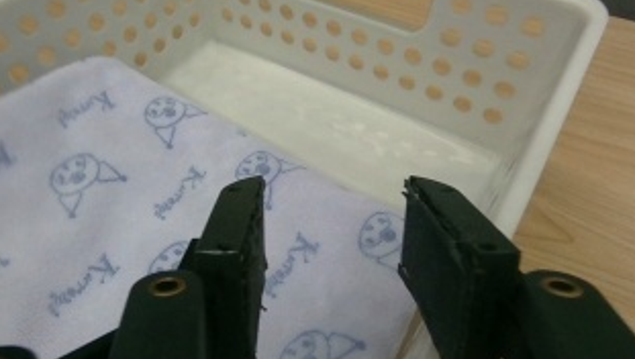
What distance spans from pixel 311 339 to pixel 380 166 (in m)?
0.106

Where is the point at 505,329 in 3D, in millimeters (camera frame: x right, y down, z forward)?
(30, 24, 72)

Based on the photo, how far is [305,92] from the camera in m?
0.255

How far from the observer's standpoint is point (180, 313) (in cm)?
6.2

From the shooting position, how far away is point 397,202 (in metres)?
0.208

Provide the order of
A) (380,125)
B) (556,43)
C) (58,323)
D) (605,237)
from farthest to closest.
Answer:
1. (380,125)
2. (605,237)
3. (556,43)
4. (58,323)

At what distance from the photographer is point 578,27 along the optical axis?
0.165m

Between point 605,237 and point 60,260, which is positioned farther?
point 605,237

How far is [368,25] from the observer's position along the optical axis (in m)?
0.219

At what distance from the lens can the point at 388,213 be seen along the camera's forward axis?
0.544ft

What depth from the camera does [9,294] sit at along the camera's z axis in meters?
0.150

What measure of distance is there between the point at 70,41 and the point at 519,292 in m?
0.218

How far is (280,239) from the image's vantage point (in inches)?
6.44

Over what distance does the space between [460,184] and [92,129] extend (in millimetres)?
171

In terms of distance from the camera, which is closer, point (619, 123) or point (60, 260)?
point (60, 260)

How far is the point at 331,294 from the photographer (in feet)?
0.489

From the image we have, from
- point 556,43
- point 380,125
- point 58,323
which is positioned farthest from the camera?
point 380,125

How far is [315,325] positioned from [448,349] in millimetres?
73

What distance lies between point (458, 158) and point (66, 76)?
0.194 m

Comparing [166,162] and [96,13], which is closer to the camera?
[166,162]

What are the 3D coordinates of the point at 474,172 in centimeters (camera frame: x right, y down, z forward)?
(7.6, -0.3, 21.9)

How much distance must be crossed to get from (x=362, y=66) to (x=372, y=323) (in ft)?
0.470

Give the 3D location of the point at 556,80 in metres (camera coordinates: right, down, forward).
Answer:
(0.084, -0.035, 0.160)
